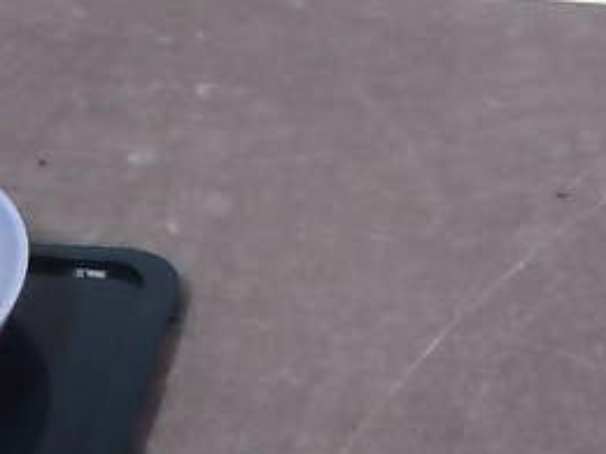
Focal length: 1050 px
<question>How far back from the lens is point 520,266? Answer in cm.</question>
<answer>41.3 cm</answer>
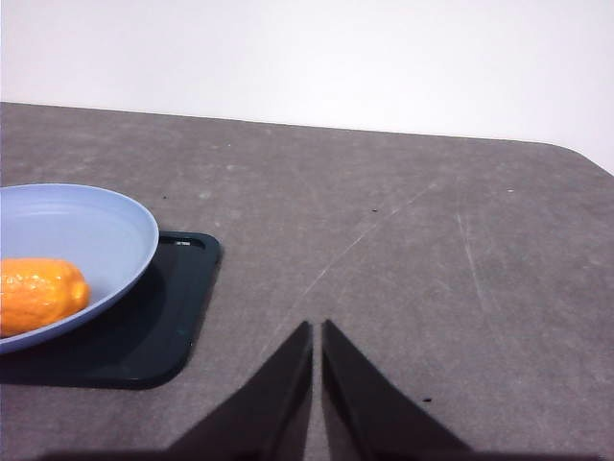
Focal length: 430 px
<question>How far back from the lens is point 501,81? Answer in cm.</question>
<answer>68.8 cm</answer>
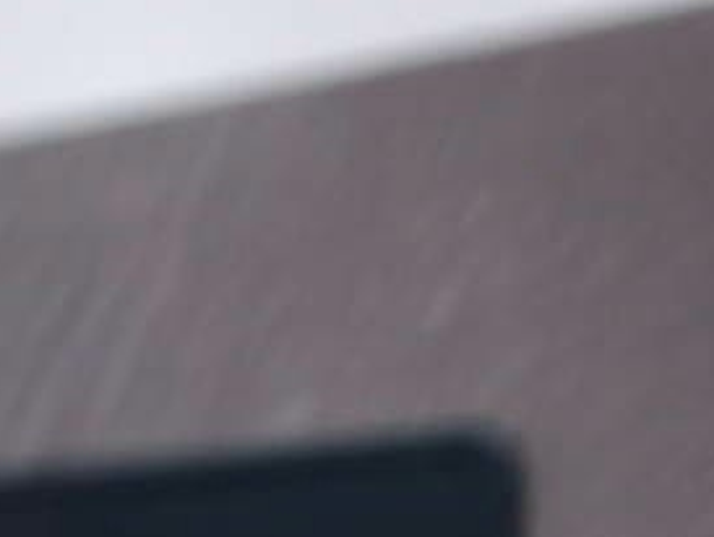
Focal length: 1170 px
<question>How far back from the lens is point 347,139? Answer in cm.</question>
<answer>69.4 cm</answer>
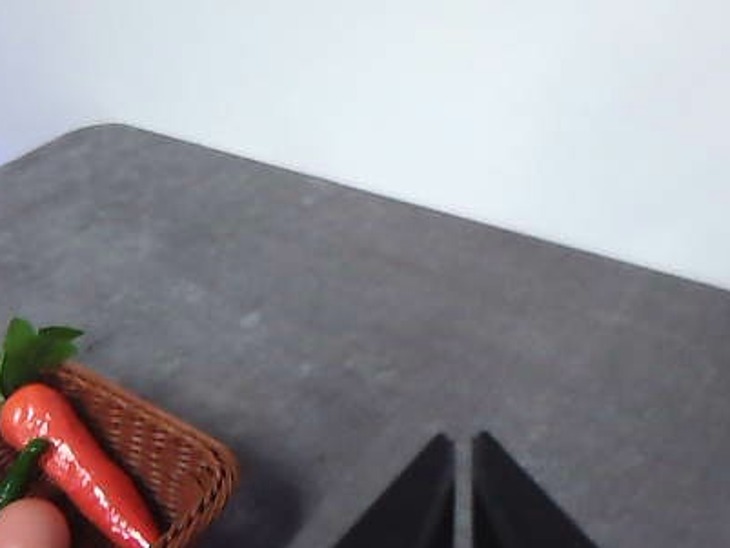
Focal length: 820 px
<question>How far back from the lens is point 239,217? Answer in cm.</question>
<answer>81.4 cm</answer>
